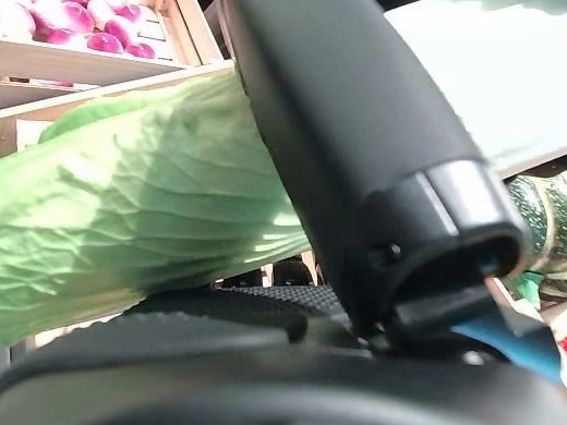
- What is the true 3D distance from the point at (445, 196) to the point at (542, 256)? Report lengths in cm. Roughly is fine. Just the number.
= 38
